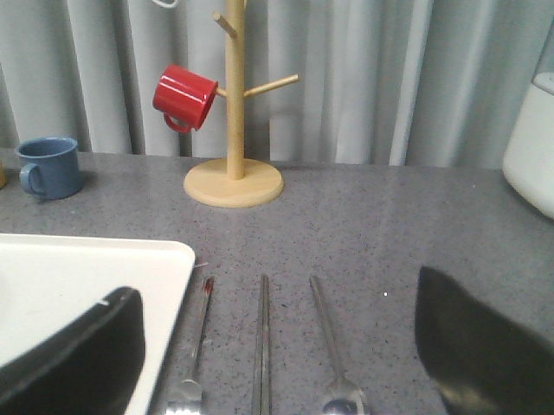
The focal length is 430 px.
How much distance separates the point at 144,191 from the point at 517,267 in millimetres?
484

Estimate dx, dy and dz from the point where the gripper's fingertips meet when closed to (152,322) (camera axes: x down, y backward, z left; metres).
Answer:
(0.083, -0.274, 0.114)

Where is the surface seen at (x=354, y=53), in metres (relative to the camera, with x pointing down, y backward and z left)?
(-0.213, -0.632, -0.118)

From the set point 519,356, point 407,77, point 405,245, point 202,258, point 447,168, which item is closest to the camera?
point 519,356

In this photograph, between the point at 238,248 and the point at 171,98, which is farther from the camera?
the point at 171,98

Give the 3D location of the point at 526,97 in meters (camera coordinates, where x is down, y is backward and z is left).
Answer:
(-0.138, -0.592, -0.347)

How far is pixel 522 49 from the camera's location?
641mm

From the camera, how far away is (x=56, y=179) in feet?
1.88

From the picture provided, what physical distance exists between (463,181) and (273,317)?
0.43m

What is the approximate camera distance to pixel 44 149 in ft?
1.93

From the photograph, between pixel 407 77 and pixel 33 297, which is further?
pixel 407 77

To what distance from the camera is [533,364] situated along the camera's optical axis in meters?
0.07

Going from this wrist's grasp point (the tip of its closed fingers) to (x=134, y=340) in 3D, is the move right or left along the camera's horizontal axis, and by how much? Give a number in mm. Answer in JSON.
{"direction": "left", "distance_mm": 38}

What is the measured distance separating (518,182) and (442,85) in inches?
7.53

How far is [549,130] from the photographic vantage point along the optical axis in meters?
0.54

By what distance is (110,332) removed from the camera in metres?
0.10

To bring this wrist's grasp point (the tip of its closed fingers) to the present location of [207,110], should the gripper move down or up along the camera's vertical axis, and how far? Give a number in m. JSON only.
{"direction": "up", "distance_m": 0.150}

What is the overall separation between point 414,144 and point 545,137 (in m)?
0.21

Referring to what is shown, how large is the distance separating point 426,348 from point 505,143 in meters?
0.69

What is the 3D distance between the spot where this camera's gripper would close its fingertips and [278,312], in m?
0.30

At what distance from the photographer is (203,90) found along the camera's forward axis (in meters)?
0.56

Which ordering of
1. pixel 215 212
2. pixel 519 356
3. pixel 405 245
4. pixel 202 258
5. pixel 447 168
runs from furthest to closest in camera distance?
pixel 447 168 > pixel 215 212 > pixel 405 245 > pixel 202 258 > pixel 519 356

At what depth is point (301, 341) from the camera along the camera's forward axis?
0.38m

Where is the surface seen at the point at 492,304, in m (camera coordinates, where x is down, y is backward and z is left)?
(0.108, -0.432, -0.219)

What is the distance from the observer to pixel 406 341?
0.39 metres

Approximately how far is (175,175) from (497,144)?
529 millimetres

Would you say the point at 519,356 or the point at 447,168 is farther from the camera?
the point at 447,168
